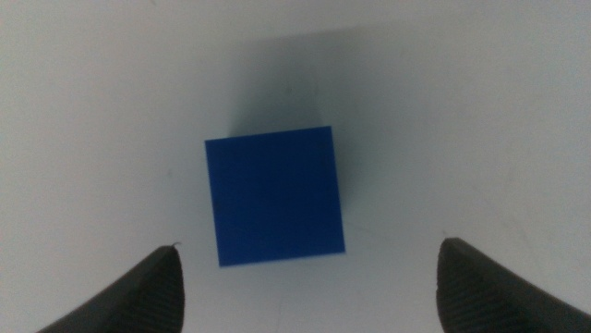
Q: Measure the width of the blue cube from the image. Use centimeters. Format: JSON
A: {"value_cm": 5.0}
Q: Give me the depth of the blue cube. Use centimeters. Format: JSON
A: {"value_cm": 16.4}
